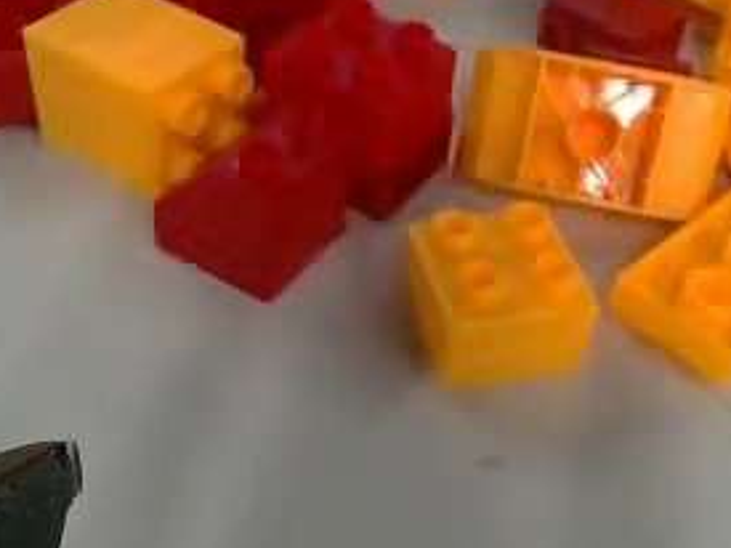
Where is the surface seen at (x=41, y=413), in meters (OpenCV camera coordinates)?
(-0.061, 0.026, 0.198)

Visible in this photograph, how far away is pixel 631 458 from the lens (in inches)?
7.81

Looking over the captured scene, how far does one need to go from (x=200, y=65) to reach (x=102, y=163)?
0.033 m

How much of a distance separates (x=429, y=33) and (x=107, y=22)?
6.9 centimetres

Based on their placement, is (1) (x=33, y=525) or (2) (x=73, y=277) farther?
(2) (x=73, y=277)

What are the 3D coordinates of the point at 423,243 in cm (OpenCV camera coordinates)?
(1.2, -0.6, 21.2)

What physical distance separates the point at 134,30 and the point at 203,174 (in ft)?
0.127

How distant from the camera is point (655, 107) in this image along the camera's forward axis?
230 mm

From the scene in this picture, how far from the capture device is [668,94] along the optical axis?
0.229 m

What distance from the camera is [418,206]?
243mm

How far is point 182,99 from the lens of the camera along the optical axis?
219 mm

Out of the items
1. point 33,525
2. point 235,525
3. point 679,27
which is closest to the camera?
point 33,525

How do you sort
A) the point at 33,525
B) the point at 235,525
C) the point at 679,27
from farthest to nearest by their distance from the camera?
1. the point at 679,27
2. the point at 235,525
3. the point at 33,525

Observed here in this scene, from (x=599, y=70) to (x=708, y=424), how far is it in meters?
0.079

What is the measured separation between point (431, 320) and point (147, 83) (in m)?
0.073

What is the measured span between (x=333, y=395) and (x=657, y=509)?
66 millimetres

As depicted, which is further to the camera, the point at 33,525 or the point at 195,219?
the point at 195,219

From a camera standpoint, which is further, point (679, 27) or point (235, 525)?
point (679, 27)

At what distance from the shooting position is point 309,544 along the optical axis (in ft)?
0.605

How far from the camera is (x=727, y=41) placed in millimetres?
265

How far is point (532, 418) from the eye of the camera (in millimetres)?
205

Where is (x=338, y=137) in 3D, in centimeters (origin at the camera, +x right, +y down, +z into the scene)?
(-0.5, -2.8, 22.2)

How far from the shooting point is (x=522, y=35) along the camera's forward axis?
299mm
